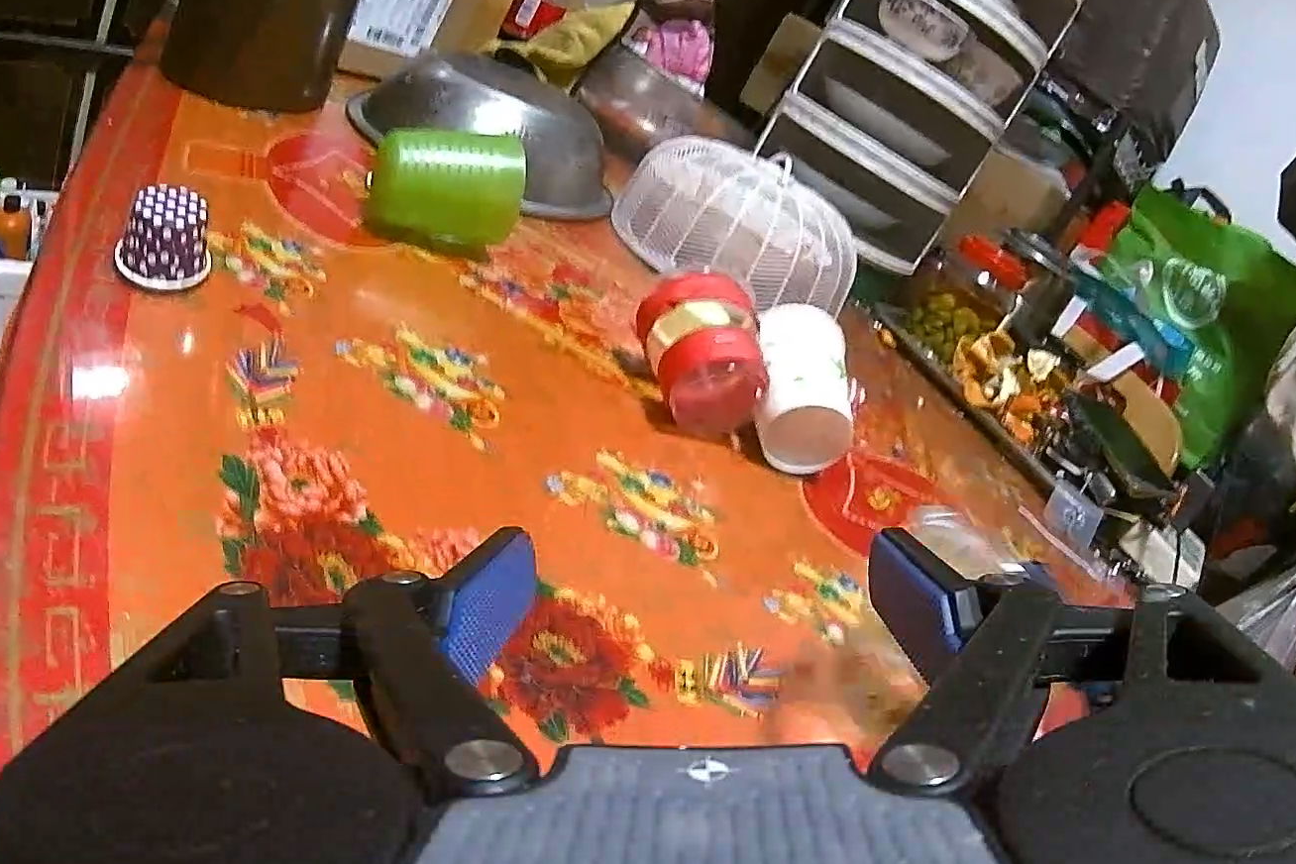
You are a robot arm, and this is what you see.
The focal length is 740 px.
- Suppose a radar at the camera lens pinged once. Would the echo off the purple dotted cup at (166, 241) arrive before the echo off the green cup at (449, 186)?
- yes
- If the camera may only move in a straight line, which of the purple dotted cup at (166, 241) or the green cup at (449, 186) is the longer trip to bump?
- the green cup
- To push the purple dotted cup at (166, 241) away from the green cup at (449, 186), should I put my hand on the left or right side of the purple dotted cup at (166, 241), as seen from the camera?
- right
